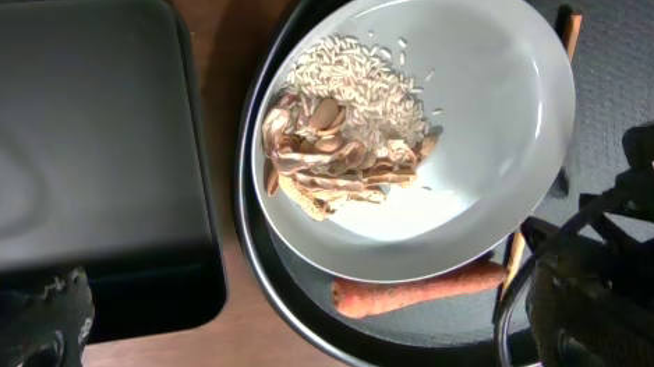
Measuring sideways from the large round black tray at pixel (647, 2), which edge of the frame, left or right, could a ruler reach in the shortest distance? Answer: Right
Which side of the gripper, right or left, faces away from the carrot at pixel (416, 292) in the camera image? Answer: Left
